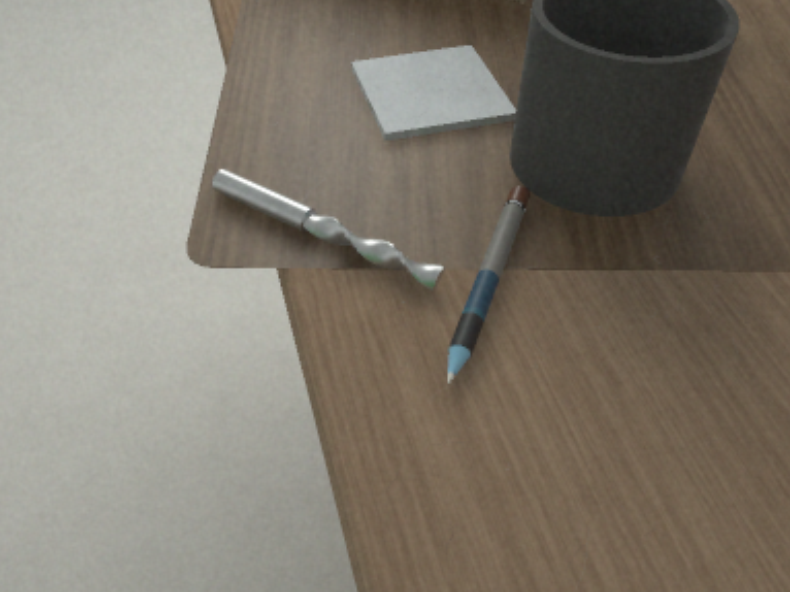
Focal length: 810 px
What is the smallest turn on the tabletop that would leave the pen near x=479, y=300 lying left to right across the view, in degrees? 71°.
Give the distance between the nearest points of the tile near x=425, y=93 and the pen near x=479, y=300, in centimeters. 5.9 centimetres.
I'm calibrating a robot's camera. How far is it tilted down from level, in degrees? 46°.
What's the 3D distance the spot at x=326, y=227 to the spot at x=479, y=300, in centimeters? 7.6 centimetres.
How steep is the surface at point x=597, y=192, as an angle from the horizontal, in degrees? 89°.
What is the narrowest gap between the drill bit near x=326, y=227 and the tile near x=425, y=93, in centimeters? 7.0 centimetres.
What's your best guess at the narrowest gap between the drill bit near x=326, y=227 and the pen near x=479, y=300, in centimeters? 1.3 centimetres.
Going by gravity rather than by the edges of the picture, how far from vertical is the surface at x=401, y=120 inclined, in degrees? 88°.
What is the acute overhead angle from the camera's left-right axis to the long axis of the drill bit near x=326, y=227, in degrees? 32°.
